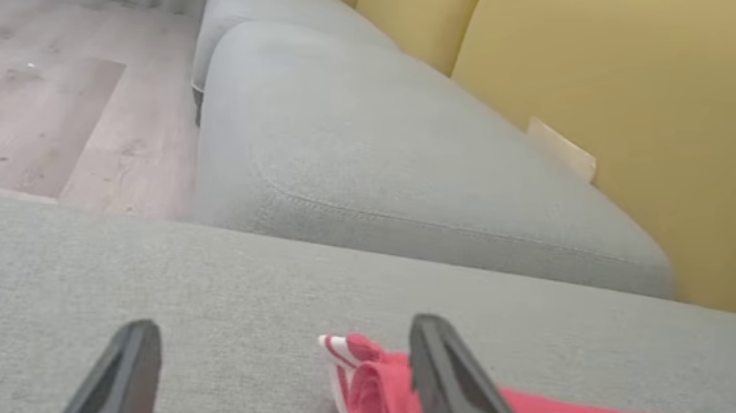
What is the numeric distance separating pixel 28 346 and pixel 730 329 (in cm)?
54.7

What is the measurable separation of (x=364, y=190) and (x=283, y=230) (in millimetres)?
103

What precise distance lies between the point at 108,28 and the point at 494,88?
1.996m

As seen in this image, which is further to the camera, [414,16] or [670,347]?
[414,16]

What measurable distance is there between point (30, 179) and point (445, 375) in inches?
53.96

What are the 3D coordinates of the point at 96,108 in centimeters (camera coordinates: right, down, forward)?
(-76.9, -28.2, 178.4)

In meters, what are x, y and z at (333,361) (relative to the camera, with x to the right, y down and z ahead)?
(-0.017, 0.078, 0.320)

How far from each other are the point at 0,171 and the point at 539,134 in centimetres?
107.3

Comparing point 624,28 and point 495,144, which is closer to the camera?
point 495,144

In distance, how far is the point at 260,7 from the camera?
1905 mm

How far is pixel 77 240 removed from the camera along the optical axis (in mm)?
389

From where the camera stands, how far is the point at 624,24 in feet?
3.782

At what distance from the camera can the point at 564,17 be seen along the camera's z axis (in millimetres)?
1336

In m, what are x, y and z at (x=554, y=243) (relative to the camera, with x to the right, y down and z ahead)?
(0.210, 0.045, 0.768)

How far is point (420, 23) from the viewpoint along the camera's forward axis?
2.012 meters

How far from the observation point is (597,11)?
4.056ft

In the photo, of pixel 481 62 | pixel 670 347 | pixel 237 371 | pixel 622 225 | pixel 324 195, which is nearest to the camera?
pixel 237 371

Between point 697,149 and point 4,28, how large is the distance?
2.347 metres

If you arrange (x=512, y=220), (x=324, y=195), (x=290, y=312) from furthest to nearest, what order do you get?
(x=512, y=220), (x=324, y=195), (x=290, y=312)

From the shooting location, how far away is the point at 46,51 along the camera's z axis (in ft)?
7.152

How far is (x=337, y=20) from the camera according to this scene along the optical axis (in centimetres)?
206.2

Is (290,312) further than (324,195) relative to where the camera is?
No

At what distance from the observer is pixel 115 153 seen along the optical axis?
153.1 cm
